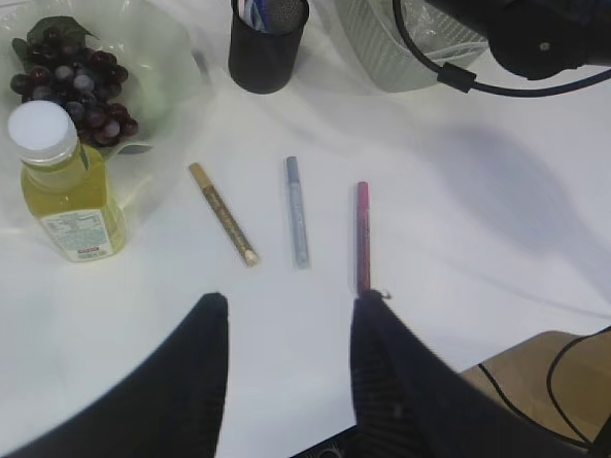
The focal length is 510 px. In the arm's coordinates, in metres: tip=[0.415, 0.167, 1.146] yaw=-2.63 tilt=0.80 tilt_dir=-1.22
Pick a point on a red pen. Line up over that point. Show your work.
Red pen: at (363, 235)
Spot straight below the gripper: (216, 397)
Offset right in the image ≈ 0.147 m
Offset up in the image ≈ 0.162 m
Image right, in the arm's axes = (cos(yaw), sin(yaw)) = (cos(-2.63), sin(-2.63)) = (-0.872, -0.490)
Image up, in the arm's axes = (-sin(yaw), cos(yaw)) = (0.490, -0.872)
Move = offset right × image right + offset up × image up = 0.147 × (-0.872, -0.490) + 0.162 × (0.490, -0.872) = (-0.049, -0.213) m
New position = tip + move = (0.415, 0.167) + (-0.049, -0.213) = (0.366, -0.046) m
Length of the move = √((-0.049)² + (-0.213)²) = 0.219 m
Lined up to begin with (within 0.02 m)? 0.219 ≥ 0.02, so no
